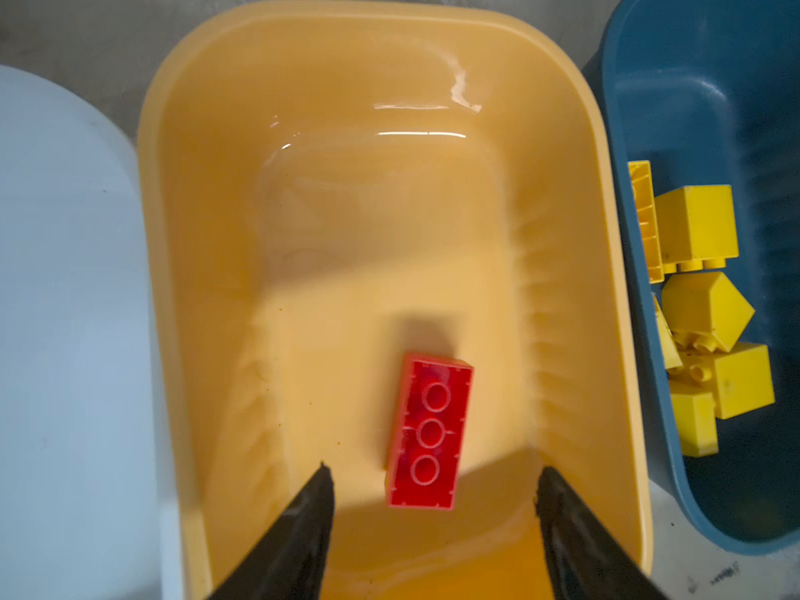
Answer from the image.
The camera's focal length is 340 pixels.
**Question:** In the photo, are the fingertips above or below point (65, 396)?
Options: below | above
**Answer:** below

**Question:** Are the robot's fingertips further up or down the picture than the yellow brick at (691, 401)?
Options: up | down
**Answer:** down

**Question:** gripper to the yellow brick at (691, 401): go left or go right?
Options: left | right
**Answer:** right

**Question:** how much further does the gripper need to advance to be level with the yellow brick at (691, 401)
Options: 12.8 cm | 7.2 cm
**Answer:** 7.2 cm

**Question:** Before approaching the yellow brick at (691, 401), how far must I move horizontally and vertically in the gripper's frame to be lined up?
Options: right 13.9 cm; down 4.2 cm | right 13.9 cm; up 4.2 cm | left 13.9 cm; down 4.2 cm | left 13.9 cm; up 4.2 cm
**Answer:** right 13.9 cm; down 4.2 cm

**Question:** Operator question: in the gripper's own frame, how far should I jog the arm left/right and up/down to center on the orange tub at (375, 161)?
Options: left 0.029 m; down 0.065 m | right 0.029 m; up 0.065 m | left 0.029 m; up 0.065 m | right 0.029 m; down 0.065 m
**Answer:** left 0.029 m; up 0.065 m

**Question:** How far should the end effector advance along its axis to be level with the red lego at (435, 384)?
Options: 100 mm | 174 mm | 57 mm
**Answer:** 57 mm

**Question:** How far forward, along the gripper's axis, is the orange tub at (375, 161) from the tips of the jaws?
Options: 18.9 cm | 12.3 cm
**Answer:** 12.3 cm

